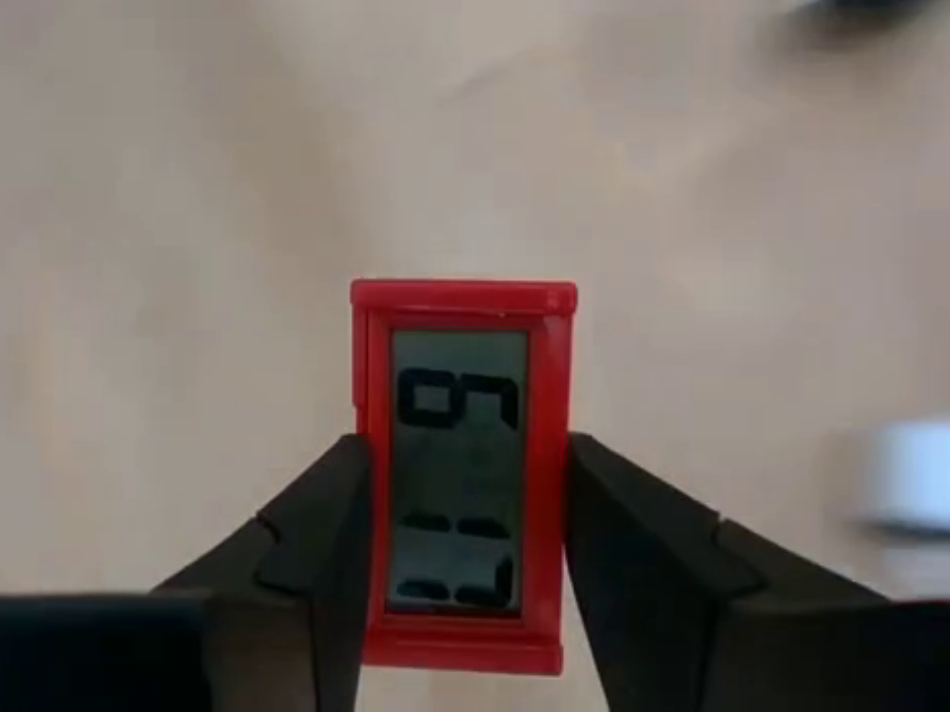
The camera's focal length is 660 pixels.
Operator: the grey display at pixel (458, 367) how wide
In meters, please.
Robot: 0.02 m
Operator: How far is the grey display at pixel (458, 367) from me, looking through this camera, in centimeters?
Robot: 10 cm
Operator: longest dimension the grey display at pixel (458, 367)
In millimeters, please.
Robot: 44 mm
